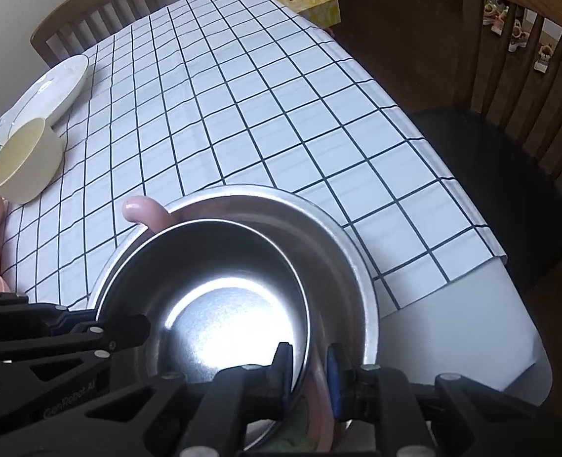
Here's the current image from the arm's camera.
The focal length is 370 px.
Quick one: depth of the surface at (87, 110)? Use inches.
Somewhere near 18.1 inches.
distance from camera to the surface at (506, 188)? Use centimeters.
Looks like 58.5 centimeters.
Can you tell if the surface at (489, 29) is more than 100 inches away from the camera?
no
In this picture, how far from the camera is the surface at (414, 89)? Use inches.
Roughly 52.9 inches from the viewpoint.
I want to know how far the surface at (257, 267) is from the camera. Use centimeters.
It's roughly 18.0 centimeters from the lens.
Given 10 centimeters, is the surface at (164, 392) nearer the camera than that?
yes
